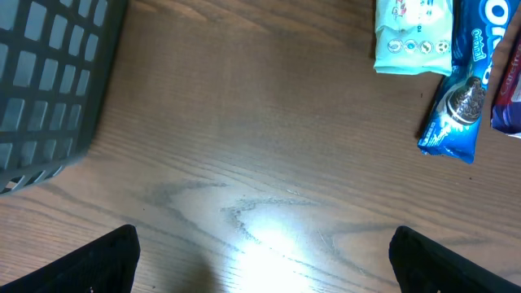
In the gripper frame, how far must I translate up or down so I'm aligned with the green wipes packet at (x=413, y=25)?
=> up by 6.6 cm
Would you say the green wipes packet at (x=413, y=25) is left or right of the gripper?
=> right
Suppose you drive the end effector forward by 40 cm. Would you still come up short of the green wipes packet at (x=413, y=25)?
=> no
